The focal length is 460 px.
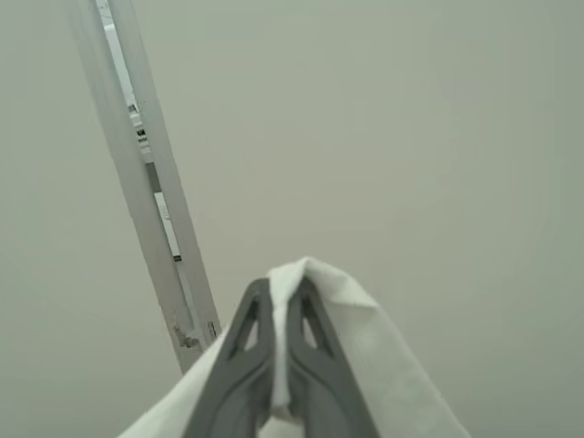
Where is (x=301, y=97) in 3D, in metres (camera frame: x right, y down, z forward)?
(0.011, -0.153, 0.595)

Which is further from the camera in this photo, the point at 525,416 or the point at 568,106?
the point at 525,416

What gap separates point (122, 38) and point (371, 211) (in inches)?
15.41

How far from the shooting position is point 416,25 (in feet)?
1.867

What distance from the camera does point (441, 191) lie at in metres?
0.608

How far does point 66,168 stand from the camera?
0.632 metres

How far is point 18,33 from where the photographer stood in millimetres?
590

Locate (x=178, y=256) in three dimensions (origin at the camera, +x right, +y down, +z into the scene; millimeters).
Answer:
(-167, 56, 658)

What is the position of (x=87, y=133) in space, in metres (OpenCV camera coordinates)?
(-0.281, -0.117, 0.619)

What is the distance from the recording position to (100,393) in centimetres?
71.3

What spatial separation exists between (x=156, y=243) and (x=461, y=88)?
17.76 inches

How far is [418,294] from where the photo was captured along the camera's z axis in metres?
0.637

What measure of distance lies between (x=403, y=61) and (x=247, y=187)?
0.821 feet

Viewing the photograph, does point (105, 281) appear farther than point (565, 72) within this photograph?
Yes

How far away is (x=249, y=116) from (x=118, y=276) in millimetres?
306

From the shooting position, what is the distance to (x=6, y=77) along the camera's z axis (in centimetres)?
60.5

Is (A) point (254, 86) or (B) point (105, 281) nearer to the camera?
(A) point (254, 86)

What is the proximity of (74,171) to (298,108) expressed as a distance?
0.325m

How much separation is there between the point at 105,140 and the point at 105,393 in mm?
408

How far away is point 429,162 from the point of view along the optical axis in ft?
1.974

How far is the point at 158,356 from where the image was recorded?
692mm
